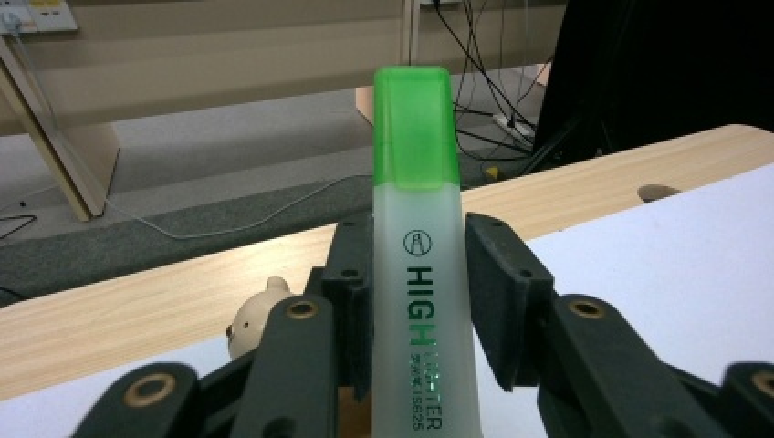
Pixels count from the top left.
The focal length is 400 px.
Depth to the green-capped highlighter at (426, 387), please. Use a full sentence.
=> In camera coordinates, the green-capped highlighter at (426, 387) has a depth of 80 millimetres.
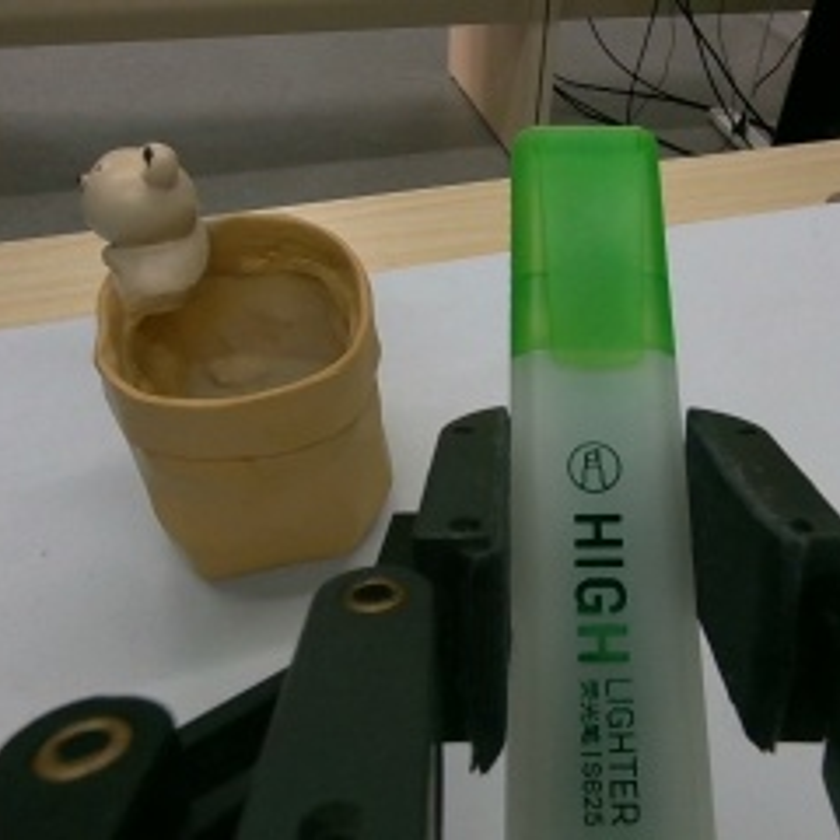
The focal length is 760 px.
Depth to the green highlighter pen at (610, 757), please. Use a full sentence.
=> In camera coordinates, the green highlighter pen at (610, 757) has a depth of 79 millimetres.
